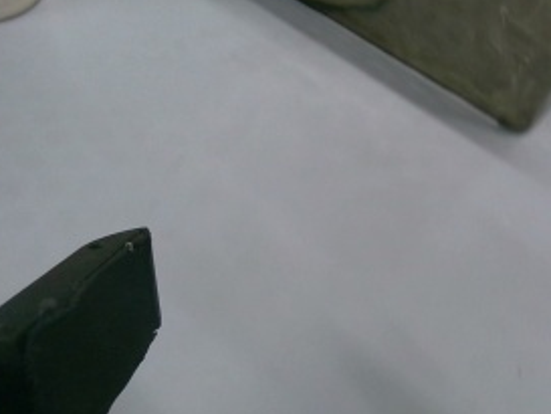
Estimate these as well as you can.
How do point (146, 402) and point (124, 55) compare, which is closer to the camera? point (146, 402)
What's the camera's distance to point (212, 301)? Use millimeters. 174 mm
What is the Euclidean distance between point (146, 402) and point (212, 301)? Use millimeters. 41 mm
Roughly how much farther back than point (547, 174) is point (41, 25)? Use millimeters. 77 mm
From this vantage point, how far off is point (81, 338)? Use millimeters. 68 mm
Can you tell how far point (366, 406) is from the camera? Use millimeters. 149 mm
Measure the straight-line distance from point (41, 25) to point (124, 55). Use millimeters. 59 mm
